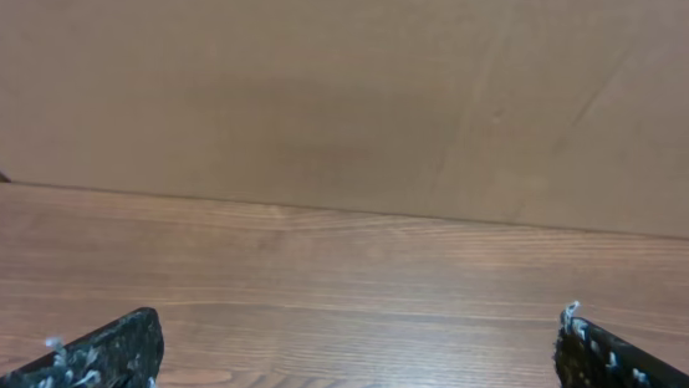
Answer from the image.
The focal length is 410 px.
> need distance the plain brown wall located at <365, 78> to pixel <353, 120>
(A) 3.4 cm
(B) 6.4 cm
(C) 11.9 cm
B
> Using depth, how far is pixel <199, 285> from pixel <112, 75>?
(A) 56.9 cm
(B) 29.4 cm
B
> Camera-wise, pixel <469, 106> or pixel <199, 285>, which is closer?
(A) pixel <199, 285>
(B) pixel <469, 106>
B
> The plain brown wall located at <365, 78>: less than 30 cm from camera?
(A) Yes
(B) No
B
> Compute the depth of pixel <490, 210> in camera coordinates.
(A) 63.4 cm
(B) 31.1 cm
A
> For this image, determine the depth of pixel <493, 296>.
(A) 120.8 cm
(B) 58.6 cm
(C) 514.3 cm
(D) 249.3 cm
B
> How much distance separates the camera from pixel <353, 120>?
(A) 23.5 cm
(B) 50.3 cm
B
